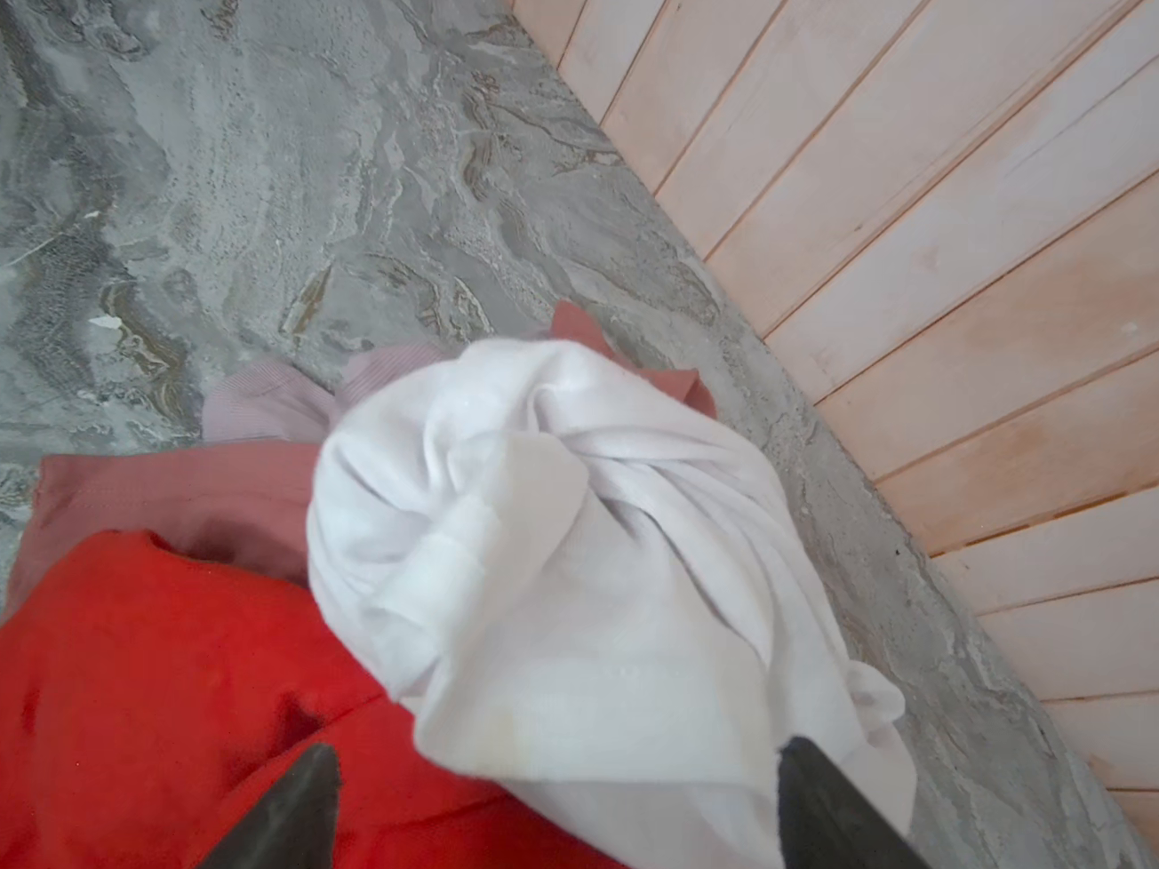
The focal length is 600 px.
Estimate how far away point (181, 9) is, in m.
0.38
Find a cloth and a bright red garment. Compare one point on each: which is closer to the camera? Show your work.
Cloth: pixel (565, 579), depth ≈ 13.0 cm
Bright red garment: pixel (168, 672), depth ≈ 16.8 cm
Compare the depths: 13.0 < 16.8
Closer to the camera: cloth
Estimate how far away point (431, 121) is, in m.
0.42
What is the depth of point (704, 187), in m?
0.47
